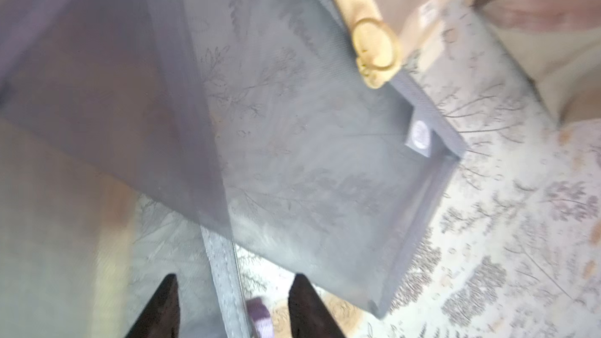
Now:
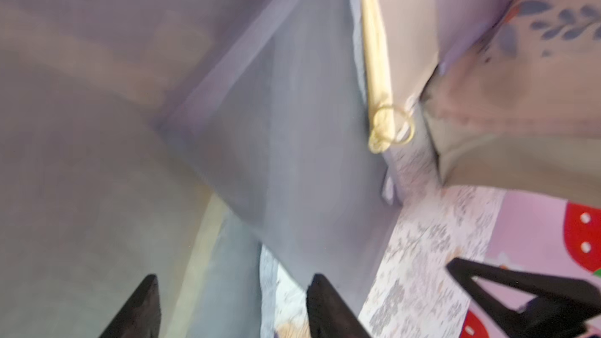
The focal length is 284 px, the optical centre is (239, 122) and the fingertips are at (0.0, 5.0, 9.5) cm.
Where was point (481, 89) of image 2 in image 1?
out of view
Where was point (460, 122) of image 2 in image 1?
[550, 22]
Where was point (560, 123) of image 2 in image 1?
out of view
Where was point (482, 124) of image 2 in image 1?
[588, 16]
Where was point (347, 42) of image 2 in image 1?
out of view
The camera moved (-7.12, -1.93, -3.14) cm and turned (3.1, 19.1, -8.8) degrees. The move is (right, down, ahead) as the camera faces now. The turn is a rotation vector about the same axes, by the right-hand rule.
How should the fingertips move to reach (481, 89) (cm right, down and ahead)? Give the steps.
In image 1: out of view, so can't triangulate
Depth by eye: about 24.4 cm
Right of the camera: about 20.9 cm
Down from the camera: about -2.7 cm
From the fingertips = (right, down, depth) - fingertips = (20.9, -2.7, 24.4) - (0.0, 5.0, 9.5) = (20.9, -7.7, 14.9) cm
Is that point where the fingertips would close? no
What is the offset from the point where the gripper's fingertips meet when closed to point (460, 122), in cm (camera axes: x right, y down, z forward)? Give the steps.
In image 1: (550, 22)
Lens distortion: small
Corrected for the turn = (550, 22) rotated by (-3.1, -19.1, 8.8) degrees = (398, 91)
Disparity in x = 398 - 460 = -62 px
Pixels from centre = 398 - 239 = 159 px
Depth = (focal length * move right - pixels from centre * move ahead) / disparity = (284 * (-7.12) - 159 * (-3.14)) / (-62) = (-2022.08 - (-499.26)) / (-62) = -1522.82 / (-62) = 24.6 cm
Right of the camera: about 19.3 cm
Down from the camera: about -0.1 cm
From the fingertips = (right, down, depth) - fingertips = (19.3, -0.1, 24.6) - (0.0, 5.0, 9.5) = (19.3, -5.1, 15.1) cm
Is that point where the fingertips would close? no
